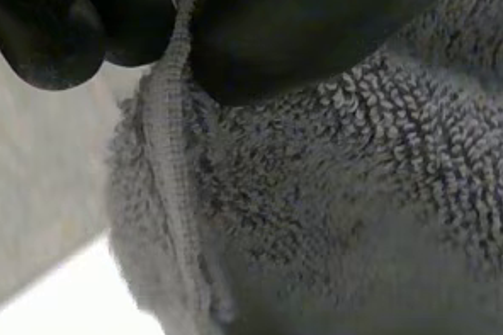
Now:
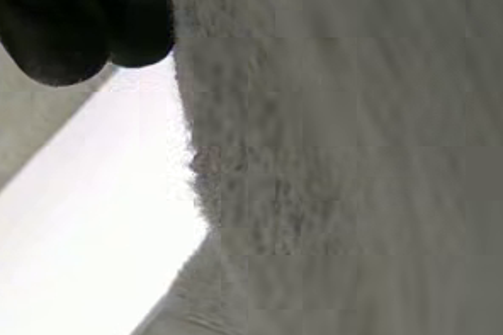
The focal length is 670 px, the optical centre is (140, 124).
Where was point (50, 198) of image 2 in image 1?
[76, 306]
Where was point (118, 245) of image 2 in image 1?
out of view
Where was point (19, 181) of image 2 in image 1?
[54, 277]
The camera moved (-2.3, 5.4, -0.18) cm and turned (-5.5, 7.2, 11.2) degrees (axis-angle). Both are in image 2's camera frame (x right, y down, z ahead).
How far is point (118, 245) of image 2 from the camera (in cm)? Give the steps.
Match in image 1: out of view, so can't triangulate
Estimated depth ≈ 47.3 cm
